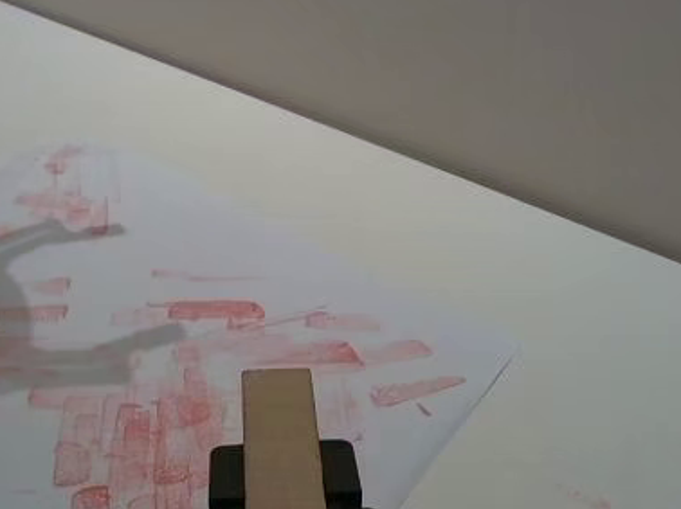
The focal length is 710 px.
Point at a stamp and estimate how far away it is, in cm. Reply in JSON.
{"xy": [281, 468], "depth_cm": 15.5}
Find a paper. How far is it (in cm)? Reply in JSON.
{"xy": [15, 324], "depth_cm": 29.8}
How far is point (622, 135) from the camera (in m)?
0.386
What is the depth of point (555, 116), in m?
0.402
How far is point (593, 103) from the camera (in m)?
0.388
